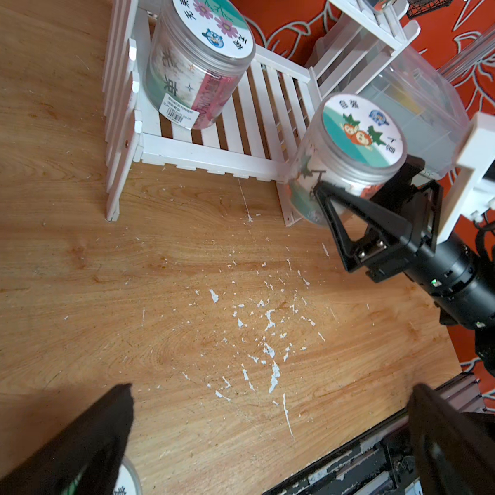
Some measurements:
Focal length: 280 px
<question>to reach the lid at (363,131) do the jaws go right? Write 1 for yes and 0 for no.</question>
<answer>1</answer>
<question>What is the container at (203,42)'s position relative to the fingertips, in the tool frame (meters)? Use signs: + is right and up and forward.</question>
<answer>(-0.051, +0.120, +0.203)</answer>
<question>How much further along its pointing direction must the tool tip go to reach the level of the lid at (363,131) (meters)?</question>
<answer>0.209</answer>
